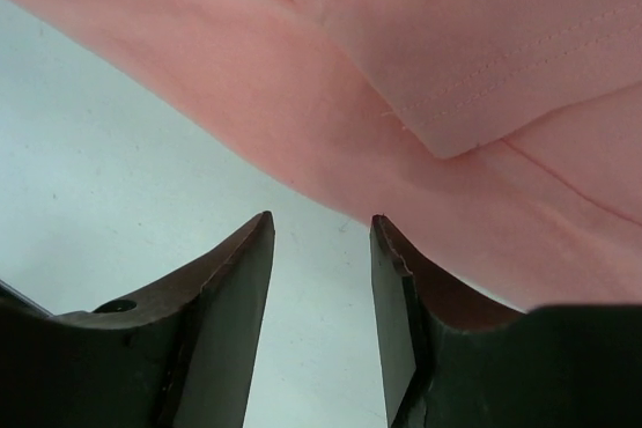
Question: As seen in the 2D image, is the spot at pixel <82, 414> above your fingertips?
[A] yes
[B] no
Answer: B

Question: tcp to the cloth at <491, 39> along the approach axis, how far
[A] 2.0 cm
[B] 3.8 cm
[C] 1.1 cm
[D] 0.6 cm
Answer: B

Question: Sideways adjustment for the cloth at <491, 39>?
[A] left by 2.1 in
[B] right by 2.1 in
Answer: B

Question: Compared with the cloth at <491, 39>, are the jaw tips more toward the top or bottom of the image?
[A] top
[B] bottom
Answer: B

